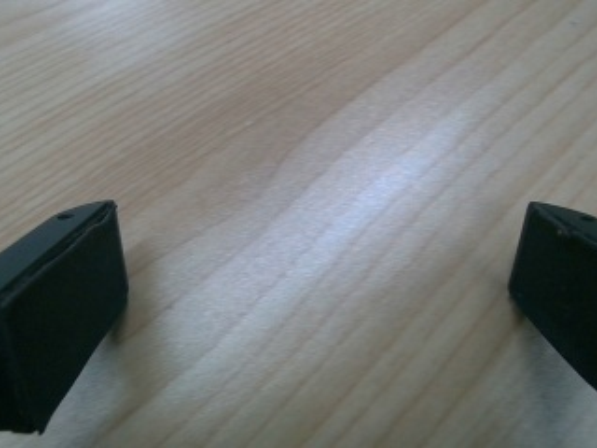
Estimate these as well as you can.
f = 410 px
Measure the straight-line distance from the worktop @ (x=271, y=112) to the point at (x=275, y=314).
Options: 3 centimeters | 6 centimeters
6 centimeters
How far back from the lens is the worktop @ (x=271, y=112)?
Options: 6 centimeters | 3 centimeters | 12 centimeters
12 centimeters
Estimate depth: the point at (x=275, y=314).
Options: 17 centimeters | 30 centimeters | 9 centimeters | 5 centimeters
9 centimeters
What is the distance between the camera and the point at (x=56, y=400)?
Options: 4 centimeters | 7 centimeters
7 centimeters
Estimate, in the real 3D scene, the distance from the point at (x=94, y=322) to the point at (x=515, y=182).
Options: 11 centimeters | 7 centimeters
11 centimeters
